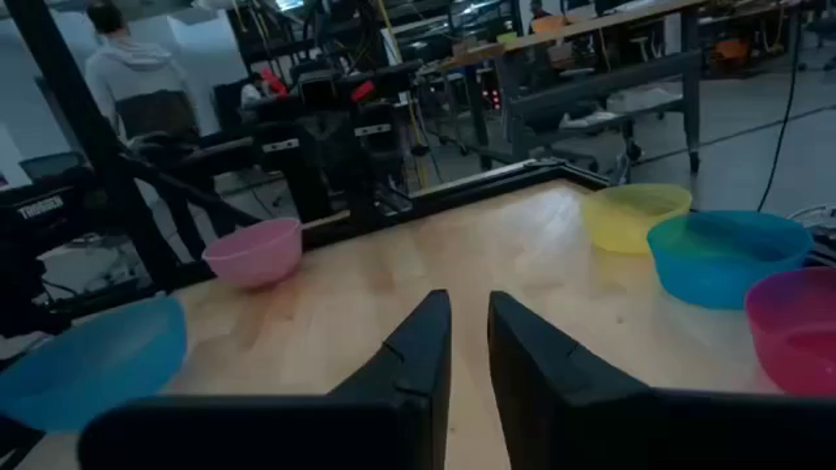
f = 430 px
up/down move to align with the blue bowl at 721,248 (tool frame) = 3.8 inches down
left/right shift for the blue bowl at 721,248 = 11.0 inches to the right
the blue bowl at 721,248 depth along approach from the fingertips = 11.1 inches
